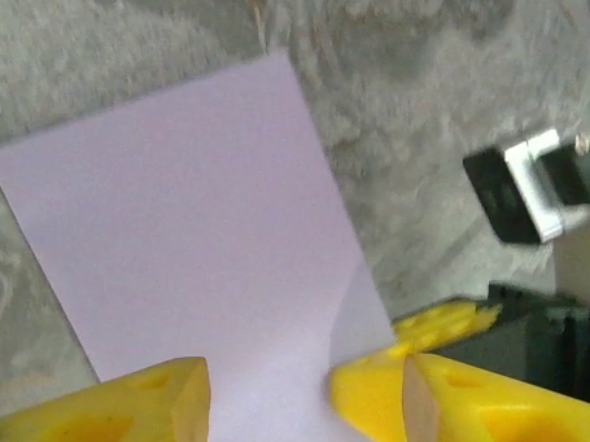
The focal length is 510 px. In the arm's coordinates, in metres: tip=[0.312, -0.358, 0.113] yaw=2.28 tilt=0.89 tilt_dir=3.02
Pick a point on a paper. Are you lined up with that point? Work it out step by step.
Paper: pixel (132, 249)
Where the gripper would land if it went straight down: (105, 325)
Error right in the image ≈ 0.009 m
Error up in the image ≈ 0.024 m
Image right, in the arm's axes = (cos(yaw), sin(yaw)) = (cos(2.28), sin(2.28)) = (-0.651, 0.759)
Image up, in the arm's axes = (-sin(yaw), cos(yaw)) = (-0.759, -0.651)
Move = error right × image right + error up × image up = 0.009 × (-0.651, 0.759) + 0.024 × (-0.759, -0.651) = (-0.024, -0.009) m
Goal = tip + move = (0.312, -0.358) + (-0.024, -0.009) = (0.288, -0.367) m
Length of the move = √((-0.024)² + (-0.009)²) = 0.026 m
Lined up (within 0.02 m)? 0.026 ≥ 0.02, so no
